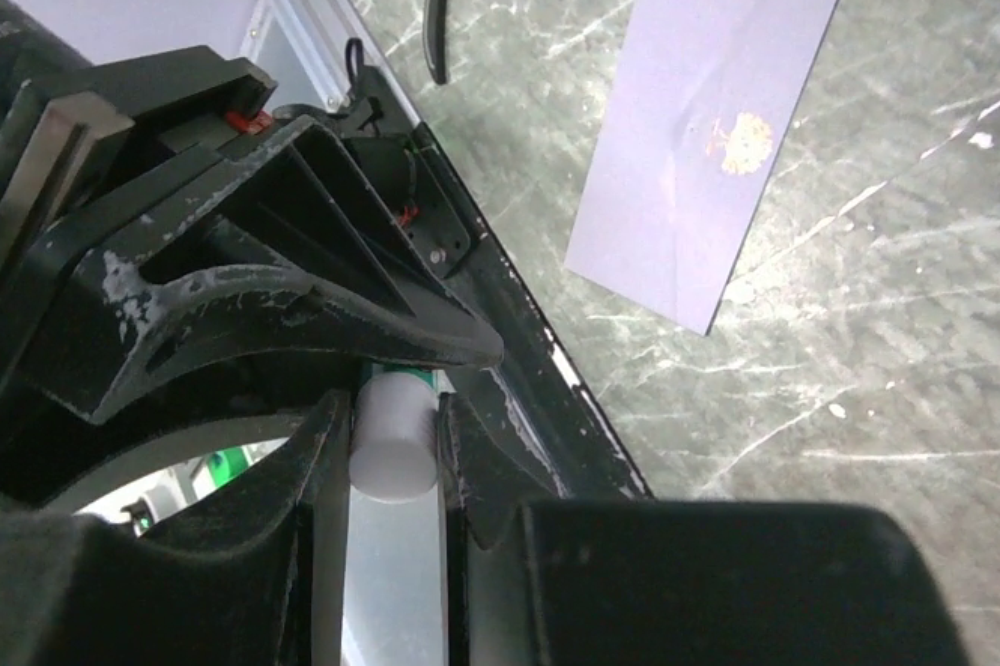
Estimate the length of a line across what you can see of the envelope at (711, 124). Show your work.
Physical span: about 10.7 cm
Endpoints: (612, 86), (778, 150)
Span in the image = sqrt((778 - 612)^2 + (150 - 86)^2) = 178 px
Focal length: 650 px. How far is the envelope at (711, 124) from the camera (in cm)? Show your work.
Depth = focal length * physical span / span in the image = 650 * 10.7 / 178 = 39.1 cm
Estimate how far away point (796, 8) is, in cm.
32.6
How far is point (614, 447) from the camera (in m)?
0.46
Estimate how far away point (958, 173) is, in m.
0.29
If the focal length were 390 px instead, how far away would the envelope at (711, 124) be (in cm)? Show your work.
Depth = focal length * physical span / span in the image = 390 * 10.7 / 178 = 23.4 cm
